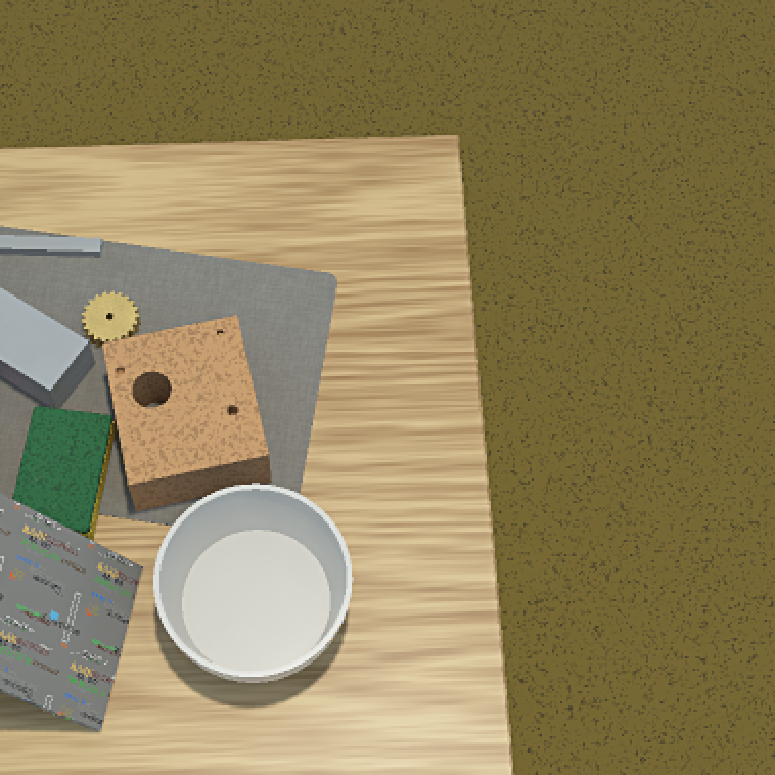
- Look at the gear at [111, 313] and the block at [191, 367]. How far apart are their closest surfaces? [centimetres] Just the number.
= 1.8
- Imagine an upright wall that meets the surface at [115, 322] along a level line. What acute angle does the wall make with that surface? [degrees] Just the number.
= 87
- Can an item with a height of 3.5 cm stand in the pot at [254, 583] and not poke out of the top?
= yes
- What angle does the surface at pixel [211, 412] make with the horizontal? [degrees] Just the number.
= 0
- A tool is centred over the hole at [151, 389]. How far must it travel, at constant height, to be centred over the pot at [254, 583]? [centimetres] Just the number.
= 15.6
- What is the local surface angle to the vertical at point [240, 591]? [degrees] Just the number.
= 90
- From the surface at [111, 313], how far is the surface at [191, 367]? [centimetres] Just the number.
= 9.9
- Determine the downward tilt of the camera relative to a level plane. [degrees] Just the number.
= 66
